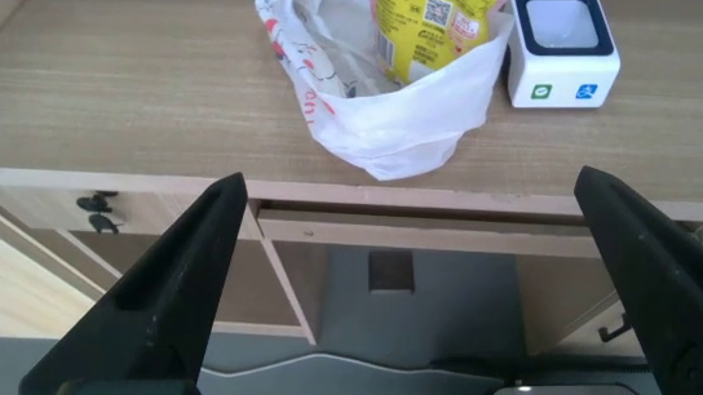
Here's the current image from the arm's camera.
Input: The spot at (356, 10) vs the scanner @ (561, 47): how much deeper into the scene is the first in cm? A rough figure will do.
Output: 11 centimeters
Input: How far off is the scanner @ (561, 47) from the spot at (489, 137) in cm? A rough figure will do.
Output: 11 centimeters
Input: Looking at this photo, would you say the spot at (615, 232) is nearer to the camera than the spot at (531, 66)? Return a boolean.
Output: true
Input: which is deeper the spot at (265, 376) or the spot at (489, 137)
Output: the spot at (265, 376)
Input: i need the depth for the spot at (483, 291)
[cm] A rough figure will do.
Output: 106 centimeters
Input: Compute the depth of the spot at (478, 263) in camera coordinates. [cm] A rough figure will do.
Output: 110 centimeters
